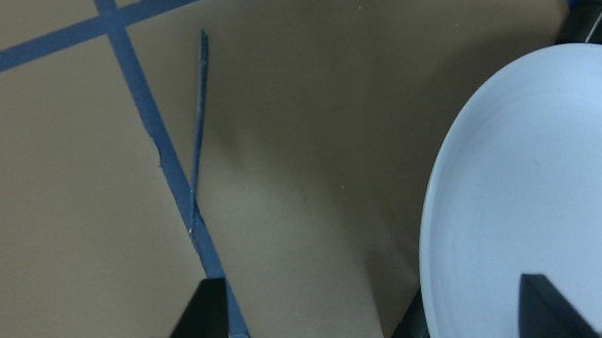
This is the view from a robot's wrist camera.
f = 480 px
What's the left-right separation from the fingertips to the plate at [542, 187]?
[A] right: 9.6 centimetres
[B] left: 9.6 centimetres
A

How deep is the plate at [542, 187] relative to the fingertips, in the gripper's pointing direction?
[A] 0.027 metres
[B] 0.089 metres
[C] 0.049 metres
B

